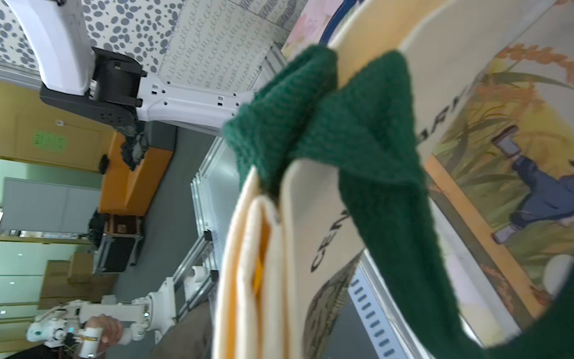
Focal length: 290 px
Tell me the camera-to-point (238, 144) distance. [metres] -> 0.067 m
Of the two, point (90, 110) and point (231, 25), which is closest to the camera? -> point (90, 110)
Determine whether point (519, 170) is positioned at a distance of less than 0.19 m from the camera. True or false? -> false
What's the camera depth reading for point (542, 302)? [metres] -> 0.322 m
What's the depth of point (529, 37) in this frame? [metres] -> 0.344 m
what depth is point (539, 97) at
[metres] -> 0.333 m
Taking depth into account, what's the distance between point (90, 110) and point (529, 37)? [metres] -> 0.544 m
